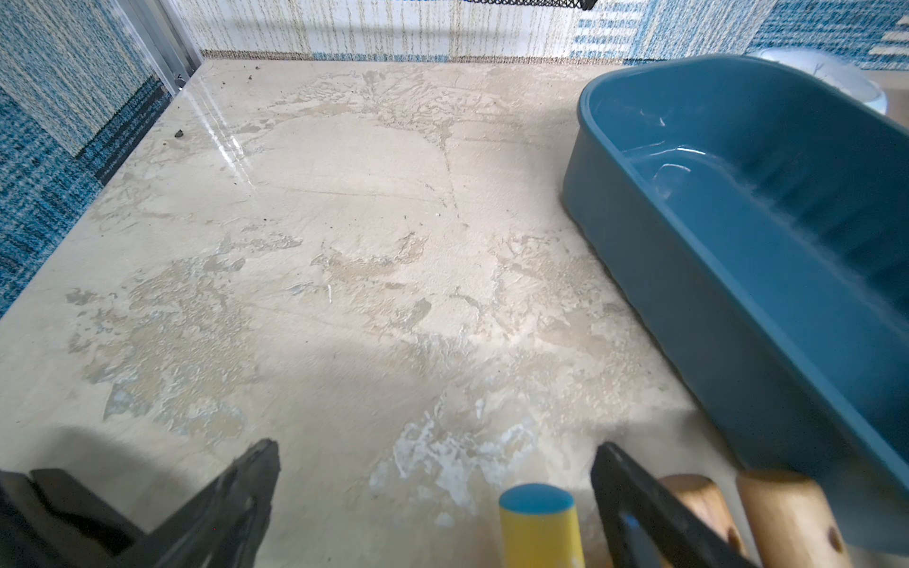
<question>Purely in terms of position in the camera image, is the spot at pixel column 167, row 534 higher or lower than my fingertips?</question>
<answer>lower</answer>
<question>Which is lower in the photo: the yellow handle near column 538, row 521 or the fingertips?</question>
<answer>the yellow handle near column 538, row 521</answer>
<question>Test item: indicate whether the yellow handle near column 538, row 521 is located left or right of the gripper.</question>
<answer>right</answer>
